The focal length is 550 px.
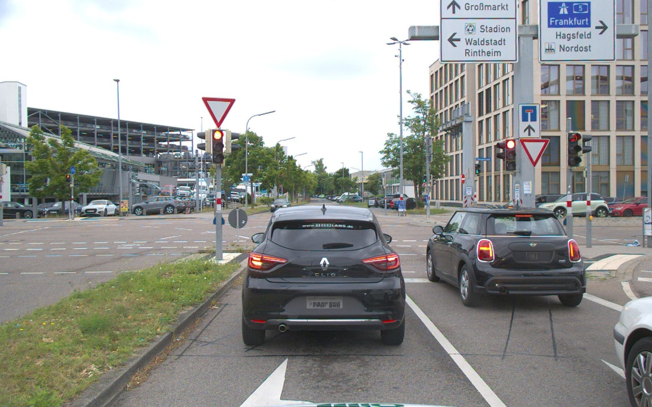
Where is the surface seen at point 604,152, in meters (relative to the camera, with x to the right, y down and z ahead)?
(28.71, -4.79, 57.69)

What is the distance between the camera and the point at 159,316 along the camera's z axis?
6.34 meters

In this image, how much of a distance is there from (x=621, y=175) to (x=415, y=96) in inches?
908

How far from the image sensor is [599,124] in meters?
57.6

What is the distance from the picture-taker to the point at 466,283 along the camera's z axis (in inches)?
325

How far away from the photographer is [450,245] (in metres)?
7.84

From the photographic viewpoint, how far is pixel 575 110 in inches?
2247

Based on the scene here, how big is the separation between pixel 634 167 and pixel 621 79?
8903mm

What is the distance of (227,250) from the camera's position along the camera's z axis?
51.9ft

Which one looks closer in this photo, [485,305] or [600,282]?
[485,305]

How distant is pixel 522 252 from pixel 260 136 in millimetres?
49890

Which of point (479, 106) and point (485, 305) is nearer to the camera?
point (485, 305)

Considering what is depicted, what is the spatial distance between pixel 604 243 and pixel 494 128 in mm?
50437

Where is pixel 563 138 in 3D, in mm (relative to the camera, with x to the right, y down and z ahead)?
(24055, -6144, 56793)

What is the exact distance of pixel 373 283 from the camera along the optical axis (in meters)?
5.40

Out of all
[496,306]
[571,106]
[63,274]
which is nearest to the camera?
[496,306]

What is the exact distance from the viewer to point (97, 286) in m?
8.62

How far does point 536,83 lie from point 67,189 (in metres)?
45.0

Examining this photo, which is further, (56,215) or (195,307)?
(56,215)

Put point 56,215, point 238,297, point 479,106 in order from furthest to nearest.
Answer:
point 479,106 → point 56,215 → point 238,297

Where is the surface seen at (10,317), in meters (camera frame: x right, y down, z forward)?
(-4.11, 1.44, 7.02)

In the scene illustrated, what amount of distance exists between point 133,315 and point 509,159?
1111 cm

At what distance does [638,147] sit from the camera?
189 ft
